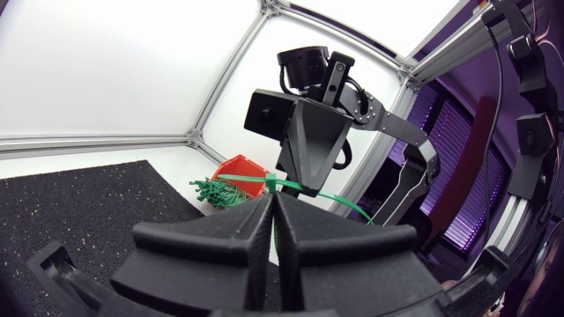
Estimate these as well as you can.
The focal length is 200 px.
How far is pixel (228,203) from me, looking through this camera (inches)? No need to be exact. 19 inches.
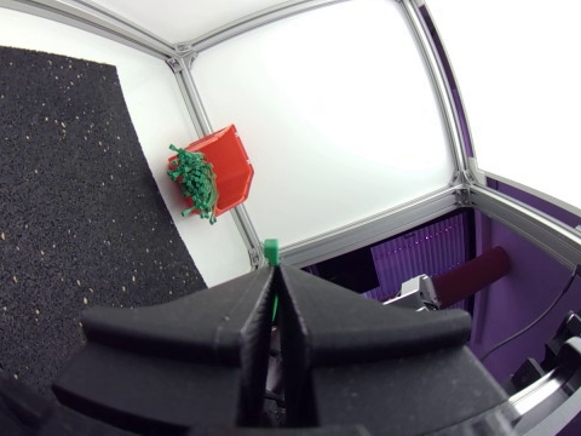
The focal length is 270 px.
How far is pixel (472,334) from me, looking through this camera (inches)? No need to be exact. 121 inches.
